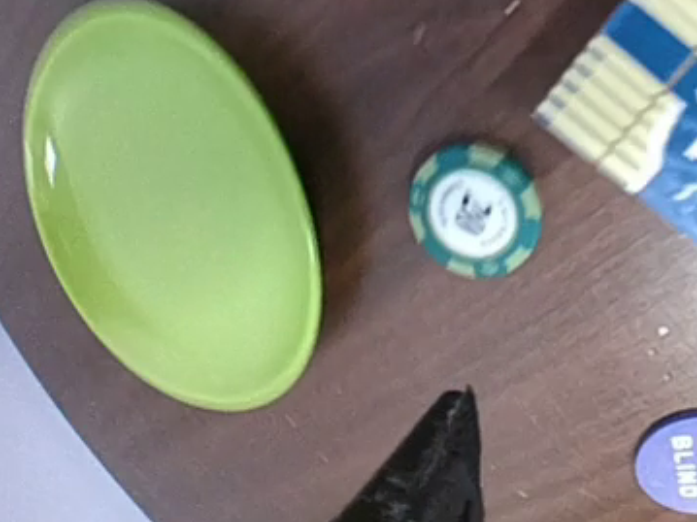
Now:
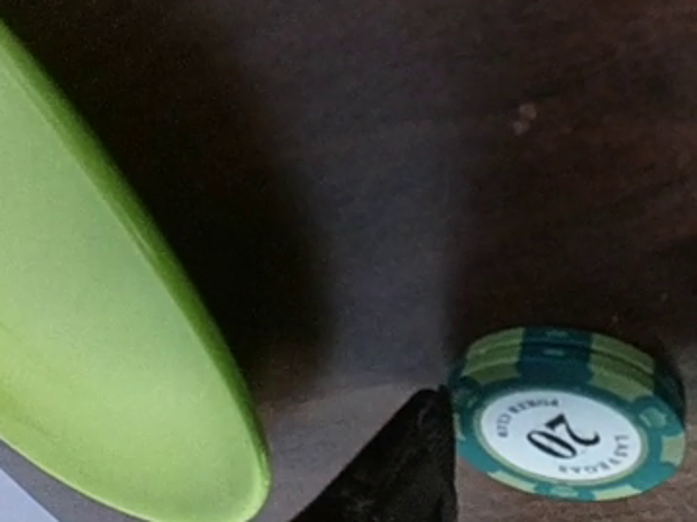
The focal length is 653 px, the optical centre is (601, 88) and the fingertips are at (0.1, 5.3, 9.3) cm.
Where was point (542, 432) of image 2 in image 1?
[462, 213]
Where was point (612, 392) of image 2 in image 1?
[482, 160]
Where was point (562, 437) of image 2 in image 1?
[472, 213]
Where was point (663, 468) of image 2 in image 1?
[532, 224]
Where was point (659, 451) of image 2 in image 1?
[523, 207]
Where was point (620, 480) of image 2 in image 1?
[514, 244]
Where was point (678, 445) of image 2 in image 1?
[532, 196]
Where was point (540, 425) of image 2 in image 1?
[459, 207]
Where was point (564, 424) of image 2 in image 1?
[470, 200]
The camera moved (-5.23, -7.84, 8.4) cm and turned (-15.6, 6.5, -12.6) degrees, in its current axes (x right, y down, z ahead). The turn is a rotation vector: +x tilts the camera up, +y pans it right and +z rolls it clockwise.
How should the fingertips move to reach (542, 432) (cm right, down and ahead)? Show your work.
Same point in image 1: (462, 213)
Lens distortion: significant, but it mostly cancels in the depth
With the camera's turn undone = (462, 213) rotated by (15.6, -6.5, 12.6) degrees = (379, -6)
Disparity in y = -6 − 432 = -438 px
Pixels from centre = -6 − 88 = -94 px
Depth = (focal length × move down − pixels from centre × move ahead) / disparity = (653 × (-7.84) − (-94) × 8.4) / (-438) = (-5119.52 − (-789.6)) / (-438) = -4329.92 / (-438) = 9.9 cm
Right of the camera ≈ -1.0 cm
Down from the camera ≈ 5.8 cm
Offset = (right, down, depth) − fingertips = (-1.0, 5.8, 9.9) − (0.1, 5.3, 9.3) = (-1.1, 0.5, 0.6) cm
Between the fingers? yes
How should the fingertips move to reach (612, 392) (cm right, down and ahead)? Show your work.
Same point in image 1: (482, 160)
Lens distortion: significant, but it mostly cancels in the depth
With the camera's turn undone = (482, 160) rotated by (15.6, -6.5, 12.6) degrees = (408, -56)
Disparity in y = -56 − 392 = -448 px
Pixels from centre = -56 − 88 = -144 px
Depth = (focal length × move down − pixels from centre × move ahead) / disparity = (653 × (-7.84) − (-144) × 8.4) / (-448) = (-5119.52 − (-1209.6)) / (-448) = -3909.92 / (-448) = 8.7 cm
Right of the camera ≈ 0.2 cm
Down from the camera ≈ 4.4 cm
Offset = (right, down, depth) − fingertips = (0.2, 4.4, 8.7) − (0.1, 5.3, 9.3) = (0.1, -0.9, -0.6) cm
Between the fingers? maybe
